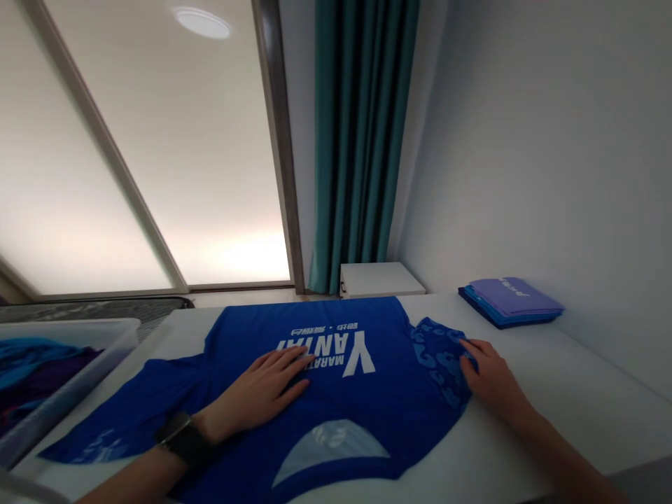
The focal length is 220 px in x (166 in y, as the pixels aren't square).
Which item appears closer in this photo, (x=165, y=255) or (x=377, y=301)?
(x=377, y=301)

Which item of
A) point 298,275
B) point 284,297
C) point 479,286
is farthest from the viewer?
point 284,297

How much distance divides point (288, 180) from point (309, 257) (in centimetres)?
63.9

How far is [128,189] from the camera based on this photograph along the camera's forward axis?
1430 millimetres

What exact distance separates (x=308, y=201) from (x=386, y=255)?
0.674 meters

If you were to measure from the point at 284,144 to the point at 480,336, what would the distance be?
4.408ft

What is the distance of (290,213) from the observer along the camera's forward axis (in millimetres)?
1417

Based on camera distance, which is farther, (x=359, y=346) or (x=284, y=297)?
(x=284, y=297)

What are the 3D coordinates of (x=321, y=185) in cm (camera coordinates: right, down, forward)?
(-7.0, -45.7, 118.1)

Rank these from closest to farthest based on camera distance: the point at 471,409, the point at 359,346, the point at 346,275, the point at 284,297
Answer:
the point at 471,409 < the point at 359,346 < the point at 346,275 < the point at 284,297

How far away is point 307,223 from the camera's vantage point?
1.384 metres

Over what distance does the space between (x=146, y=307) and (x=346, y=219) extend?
39.70 inches

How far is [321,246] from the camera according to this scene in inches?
55.45

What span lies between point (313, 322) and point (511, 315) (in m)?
0.465

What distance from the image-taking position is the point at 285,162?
1.215 metres

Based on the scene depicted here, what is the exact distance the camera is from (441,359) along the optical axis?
40.0cm

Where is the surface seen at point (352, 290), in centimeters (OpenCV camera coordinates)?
(10.5, 30.4, 131.2)

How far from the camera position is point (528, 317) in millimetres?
460

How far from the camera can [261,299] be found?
1.915m

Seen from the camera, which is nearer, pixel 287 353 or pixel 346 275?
pixel 287 353

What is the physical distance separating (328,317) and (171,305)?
0.711 metres

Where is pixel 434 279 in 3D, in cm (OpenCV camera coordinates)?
(50.4, 18.5, 105.5)

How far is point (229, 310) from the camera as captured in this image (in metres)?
0.582
